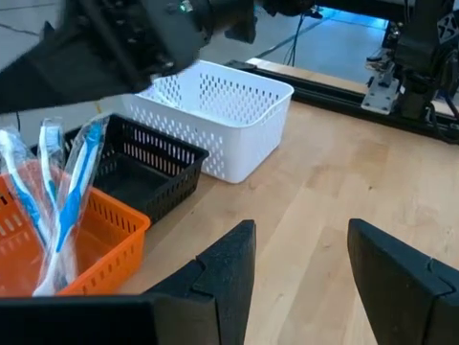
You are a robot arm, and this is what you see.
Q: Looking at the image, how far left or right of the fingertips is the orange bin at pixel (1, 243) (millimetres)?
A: Left: 258 millimetres
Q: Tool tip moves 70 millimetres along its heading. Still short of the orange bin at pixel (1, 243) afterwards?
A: Yes
